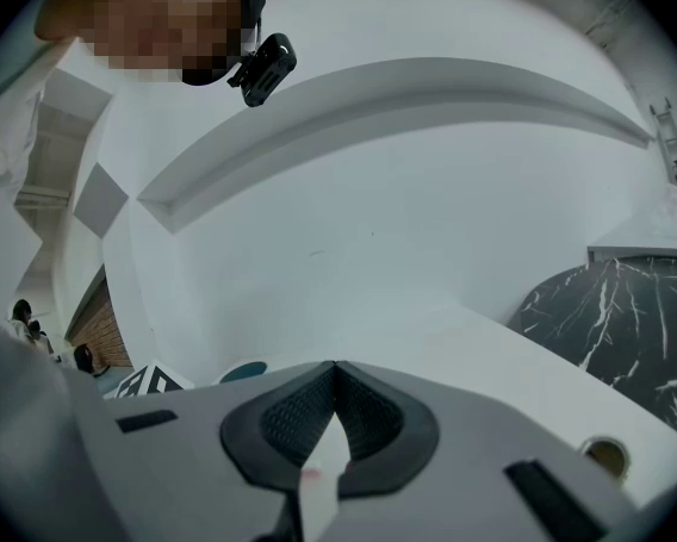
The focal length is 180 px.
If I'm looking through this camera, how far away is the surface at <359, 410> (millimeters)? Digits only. 77
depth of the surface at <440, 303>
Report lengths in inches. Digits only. 19.8
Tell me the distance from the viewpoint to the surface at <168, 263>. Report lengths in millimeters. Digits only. 538
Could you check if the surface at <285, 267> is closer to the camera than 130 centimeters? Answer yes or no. yes
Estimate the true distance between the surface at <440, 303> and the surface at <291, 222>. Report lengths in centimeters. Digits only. 51.5
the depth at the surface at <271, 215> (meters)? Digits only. 0.531
